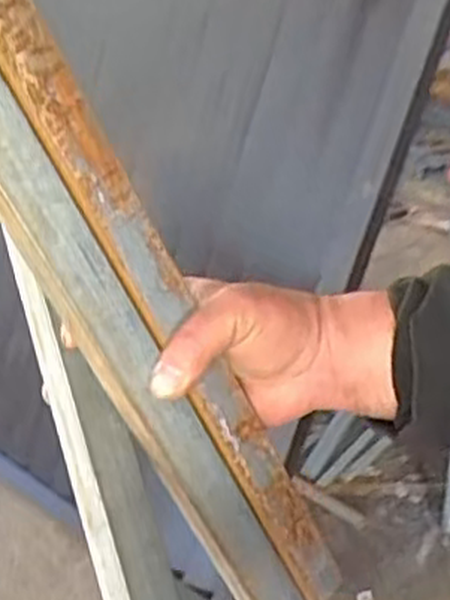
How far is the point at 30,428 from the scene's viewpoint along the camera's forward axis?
1.641 metres

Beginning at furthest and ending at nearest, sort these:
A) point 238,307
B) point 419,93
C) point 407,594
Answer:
point 407,594, point 419,93, point 238,307

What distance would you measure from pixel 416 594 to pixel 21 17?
4.782 feet

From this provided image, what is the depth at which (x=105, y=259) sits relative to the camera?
0.459 m

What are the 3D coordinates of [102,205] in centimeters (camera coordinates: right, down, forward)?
(-6.1, -4.7, 45.7)

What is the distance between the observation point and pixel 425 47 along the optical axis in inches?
58.64

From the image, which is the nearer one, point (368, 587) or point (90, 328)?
point (90, 328)

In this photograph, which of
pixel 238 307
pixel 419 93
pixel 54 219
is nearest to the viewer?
pixel 54 219

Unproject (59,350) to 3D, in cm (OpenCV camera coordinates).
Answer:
(-9.3, 2.8, 50.5)

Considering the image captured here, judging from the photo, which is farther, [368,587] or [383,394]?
[368,587]

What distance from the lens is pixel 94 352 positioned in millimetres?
466

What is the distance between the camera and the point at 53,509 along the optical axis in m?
1.733

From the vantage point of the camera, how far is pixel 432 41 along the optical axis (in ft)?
4.910

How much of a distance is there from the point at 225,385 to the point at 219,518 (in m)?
0.079

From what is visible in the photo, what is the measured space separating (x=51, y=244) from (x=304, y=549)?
25.1cm

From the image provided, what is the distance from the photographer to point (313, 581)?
1.825 ft

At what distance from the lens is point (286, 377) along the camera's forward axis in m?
0.511

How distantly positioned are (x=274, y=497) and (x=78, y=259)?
7.51 inches

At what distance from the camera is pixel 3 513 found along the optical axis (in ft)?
5.743

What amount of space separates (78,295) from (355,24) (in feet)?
4.474

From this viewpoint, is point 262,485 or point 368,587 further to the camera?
point 368,587

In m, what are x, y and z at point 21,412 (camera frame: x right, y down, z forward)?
(-0.379, 0.208, 1.656)

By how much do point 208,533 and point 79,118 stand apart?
242 millimetres
